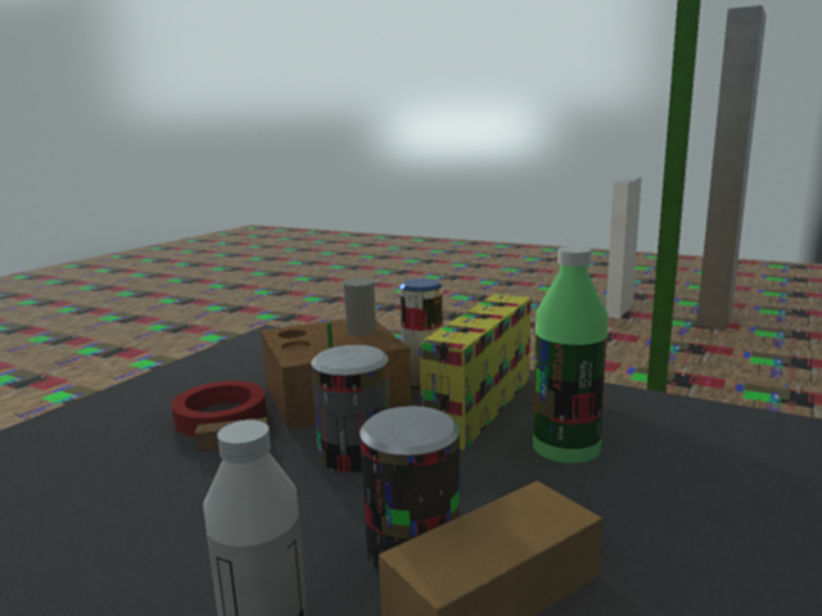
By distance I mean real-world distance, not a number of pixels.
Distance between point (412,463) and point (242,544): 12.5 cm
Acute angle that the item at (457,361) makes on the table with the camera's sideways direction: 62 deg
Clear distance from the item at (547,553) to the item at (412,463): 0.5 cm
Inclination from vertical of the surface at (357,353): 90 deg
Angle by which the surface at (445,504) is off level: 90 deg
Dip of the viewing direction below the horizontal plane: 16 deg
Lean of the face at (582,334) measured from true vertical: 0 deg
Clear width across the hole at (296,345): 3.5 cm
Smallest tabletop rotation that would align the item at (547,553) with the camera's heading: 55 deg
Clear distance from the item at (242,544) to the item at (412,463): 6.3 cm
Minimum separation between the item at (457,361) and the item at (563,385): 5.6 cm
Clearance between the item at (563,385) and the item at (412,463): 15.7 cm
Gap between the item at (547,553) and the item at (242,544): 5.0 cm
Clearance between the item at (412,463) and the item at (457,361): 13.2 cm
